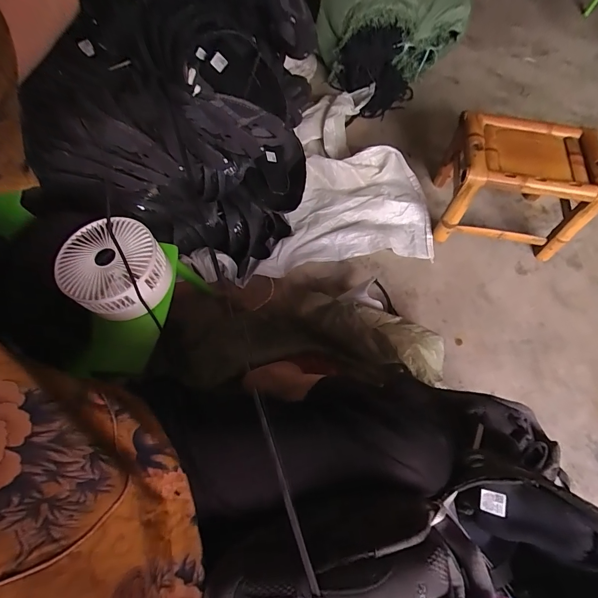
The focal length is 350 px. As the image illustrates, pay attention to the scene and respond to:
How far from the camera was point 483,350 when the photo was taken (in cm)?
90.5

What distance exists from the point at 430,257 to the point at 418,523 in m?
0.88

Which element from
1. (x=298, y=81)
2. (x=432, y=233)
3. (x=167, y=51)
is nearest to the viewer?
(x=167, y=51)

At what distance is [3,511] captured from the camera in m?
0.23

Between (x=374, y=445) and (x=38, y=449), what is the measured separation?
11.84 inches

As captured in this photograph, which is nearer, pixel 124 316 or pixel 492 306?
pixel 124 316

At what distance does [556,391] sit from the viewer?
2.815 feet

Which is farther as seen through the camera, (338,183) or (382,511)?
(338,183)

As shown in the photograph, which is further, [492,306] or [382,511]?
[492,306]

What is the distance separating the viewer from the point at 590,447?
2.639ft

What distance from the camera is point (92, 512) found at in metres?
0.27

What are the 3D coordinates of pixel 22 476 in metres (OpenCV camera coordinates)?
(-0.198, 0.127, 0.248)

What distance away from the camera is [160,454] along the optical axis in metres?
0.33

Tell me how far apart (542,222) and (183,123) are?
45.94 inches

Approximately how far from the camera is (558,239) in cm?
98.9

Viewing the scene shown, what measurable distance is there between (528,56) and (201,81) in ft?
6.05

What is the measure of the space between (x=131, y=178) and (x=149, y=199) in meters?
0.08

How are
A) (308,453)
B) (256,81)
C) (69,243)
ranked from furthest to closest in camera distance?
(256,81) → (69,243) → (308,453)

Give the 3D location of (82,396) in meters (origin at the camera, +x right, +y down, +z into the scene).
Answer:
(-0.198, 0.089, 0.317)

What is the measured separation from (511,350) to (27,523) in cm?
100.0

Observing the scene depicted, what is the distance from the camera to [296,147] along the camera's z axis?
879 millimetres

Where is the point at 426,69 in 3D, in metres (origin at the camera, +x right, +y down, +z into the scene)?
(0.567, -1.024, 1.547)

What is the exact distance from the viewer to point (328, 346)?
823 mm
